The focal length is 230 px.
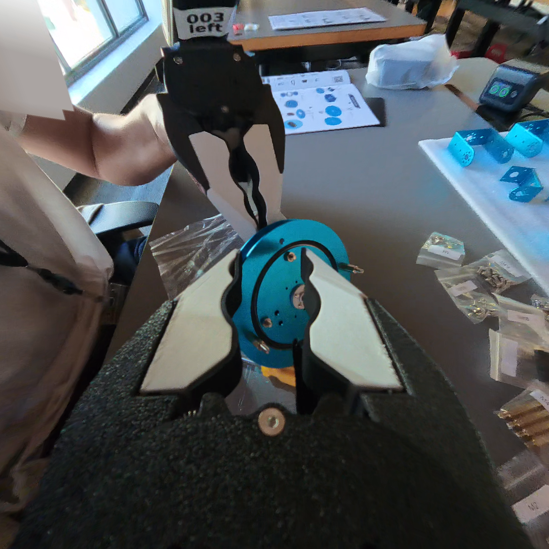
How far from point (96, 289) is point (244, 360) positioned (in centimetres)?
28.1

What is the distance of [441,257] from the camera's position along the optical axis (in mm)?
260

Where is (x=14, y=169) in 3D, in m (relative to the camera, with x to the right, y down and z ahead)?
(-0.298, -0.120, 0.264)

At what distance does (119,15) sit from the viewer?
2.831m

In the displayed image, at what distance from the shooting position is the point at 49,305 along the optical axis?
295mm

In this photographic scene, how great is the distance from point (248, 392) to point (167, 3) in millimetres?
277

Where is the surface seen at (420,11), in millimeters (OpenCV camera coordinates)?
(1300, -2342, 2051)

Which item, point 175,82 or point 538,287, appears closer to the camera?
point 175,82

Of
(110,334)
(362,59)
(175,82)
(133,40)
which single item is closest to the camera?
(175,82)

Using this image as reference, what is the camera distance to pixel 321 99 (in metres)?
0.516

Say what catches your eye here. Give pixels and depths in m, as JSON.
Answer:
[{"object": "light cream shirt", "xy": [45, 263], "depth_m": 0.287}]

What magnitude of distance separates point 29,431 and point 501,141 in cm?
74.9

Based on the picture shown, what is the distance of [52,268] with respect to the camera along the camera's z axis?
11.67 inches

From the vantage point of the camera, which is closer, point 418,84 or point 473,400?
point 473,400

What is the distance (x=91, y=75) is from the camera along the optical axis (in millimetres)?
2132

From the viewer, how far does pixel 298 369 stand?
18.0cm

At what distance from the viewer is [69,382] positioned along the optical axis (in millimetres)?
304

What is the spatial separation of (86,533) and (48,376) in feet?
1.239
